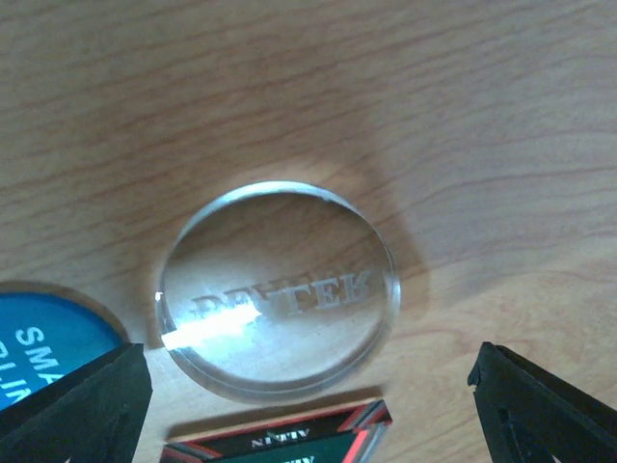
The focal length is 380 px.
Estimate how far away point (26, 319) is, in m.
0.092
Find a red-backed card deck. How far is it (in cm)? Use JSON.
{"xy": [341, 433], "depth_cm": 11.6}
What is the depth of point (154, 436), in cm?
11.4
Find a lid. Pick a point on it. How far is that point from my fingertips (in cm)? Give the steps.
Where the fingertips would meet: pixel (313, 364), depth ≈ 9.5 cm
Lid: pixel (280, 293), depth ≈ 10.3 cm
Forward = object depth - fingertip depth = 10.3 - 9.5 = 0.8 cm
Right of the fingertips ≈ -0.9 cm
Down from the fingertips ≈ -1.7 cm
Total distance = √(forward² + right² + down²) = √(0.8² + (-0.9)² + (-1.7)²) = 2.1 cm
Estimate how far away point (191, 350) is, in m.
0.104
